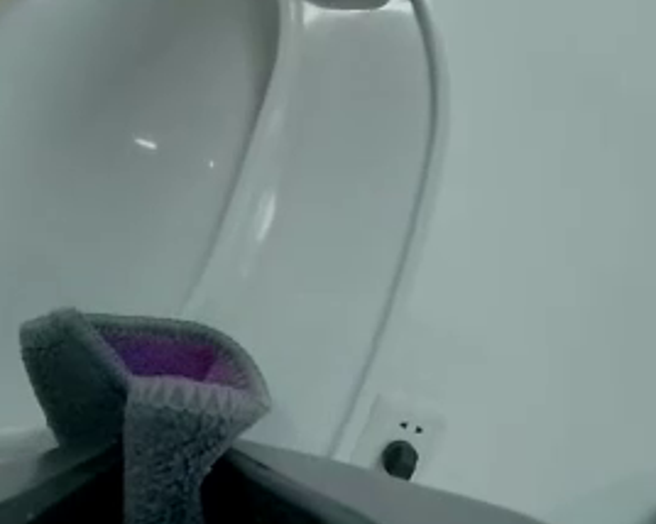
> How far away does the cloth at pixel x=138, y=473 sit from the point where this was shot?
That's 0.073m.
> Depth estimate for the raised toilet seat at pixel x=373, y=179, please.
About 0.120m.
> Can you measure the raised toilet seat at pixel x=373, y=179 to the spot at pixel x=387, y=99?
Best guess: 0.030m.
> Compute the depth of the spot at pixel x=395, y=214 in camera coordinates.
Roughly 0.119m.
> What's the length of the vector from the spot at pixel x=329, y=383 to the cloth at pixel x=138, y=473?
Approximately 0.060m.
> how far away is the spot at pixel x=339, y=295 from the spot at pixel x=118, y=104
~0.123m
> What is the depth value of the spot at pixel x=329, y=383?
About 0.111m.
> What distance is there between the spot at pixel x=326, y=307 and the spot at pixel x=69, y=131?
About 0.137m, straight-line.
